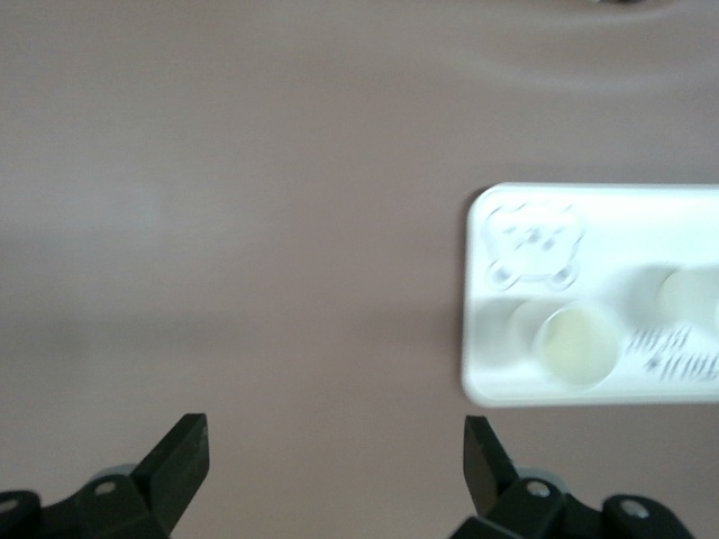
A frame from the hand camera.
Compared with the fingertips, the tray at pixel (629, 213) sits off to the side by 0.28m right.
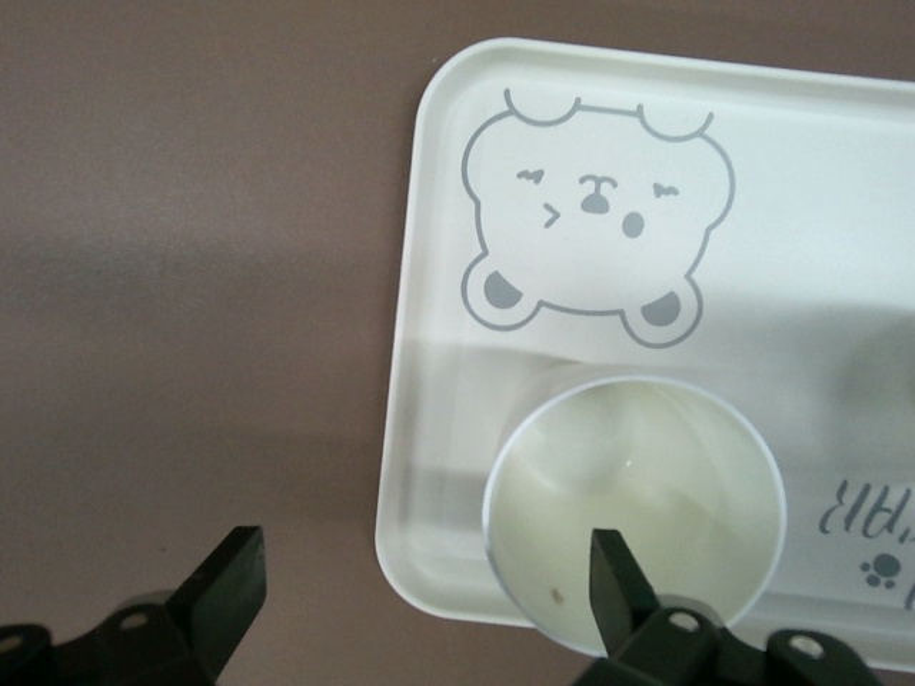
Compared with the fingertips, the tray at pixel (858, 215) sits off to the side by 0.16m right.
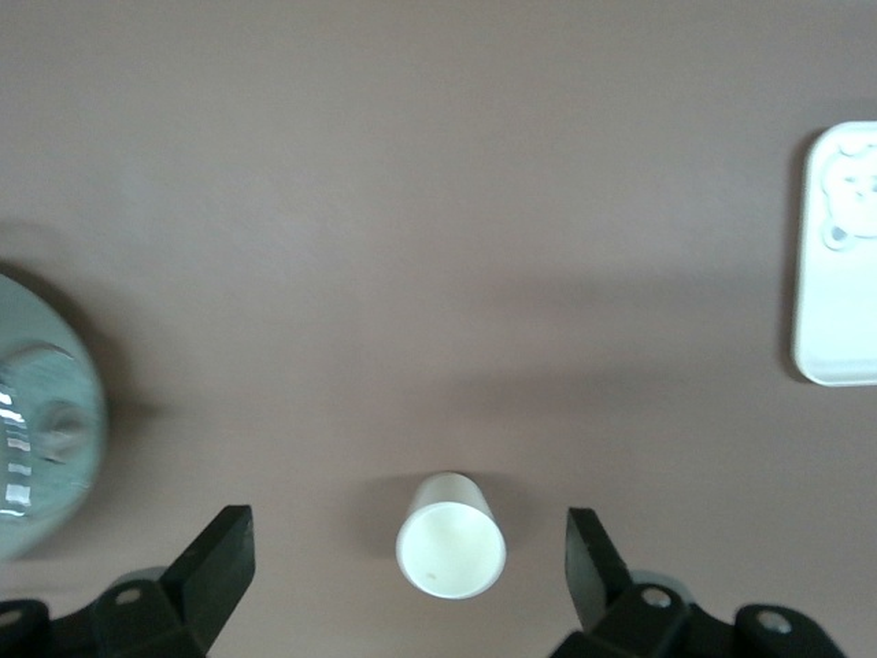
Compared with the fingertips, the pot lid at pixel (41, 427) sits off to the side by 0.26m left.
